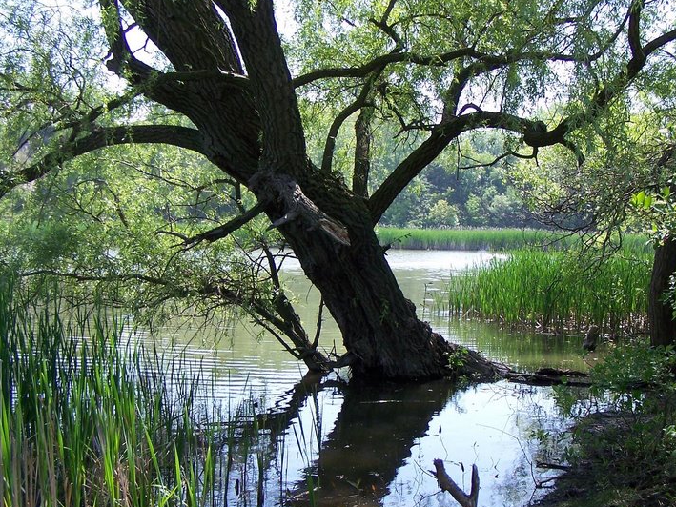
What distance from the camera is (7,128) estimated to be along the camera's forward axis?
6793mm

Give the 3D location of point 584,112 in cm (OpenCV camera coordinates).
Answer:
(177, -101, 613)

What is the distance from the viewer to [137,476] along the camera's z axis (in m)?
3.64

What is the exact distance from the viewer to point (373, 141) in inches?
366

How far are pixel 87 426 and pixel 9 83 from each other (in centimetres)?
378

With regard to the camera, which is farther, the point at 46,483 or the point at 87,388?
the point at 87,388

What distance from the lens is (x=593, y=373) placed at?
6.82 m

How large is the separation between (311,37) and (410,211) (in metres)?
42.8

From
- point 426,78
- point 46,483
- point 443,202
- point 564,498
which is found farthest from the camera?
point 443,202

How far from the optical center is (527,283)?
43.4ft

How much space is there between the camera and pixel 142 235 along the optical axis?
794 cm

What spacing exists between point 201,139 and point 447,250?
2694cm

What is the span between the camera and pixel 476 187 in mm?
60474

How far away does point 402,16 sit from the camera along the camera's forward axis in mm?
8919

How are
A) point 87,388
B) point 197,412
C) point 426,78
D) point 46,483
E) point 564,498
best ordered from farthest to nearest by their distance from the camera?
point 426,78, point 197,412, point 564,498, point 87,388, point 46,483

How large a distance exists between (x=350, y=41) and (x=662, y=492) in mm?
6058

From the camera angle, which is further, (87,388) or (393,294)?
(393,294)

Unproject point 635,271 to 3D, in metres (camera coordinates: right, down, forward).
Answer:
(4.17, 0.25, 11.89)

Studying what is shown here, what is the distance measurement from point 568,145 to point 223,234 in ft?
10.3

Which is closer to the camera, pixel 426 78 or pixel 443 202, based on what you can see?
pixel 426 78

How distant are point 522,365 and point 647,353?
3730 mm

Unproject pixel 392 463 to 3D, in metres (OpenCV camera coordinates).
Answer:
(0.39, 1.49, 6.02)

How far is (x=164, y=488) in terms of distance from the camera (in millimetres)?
3553
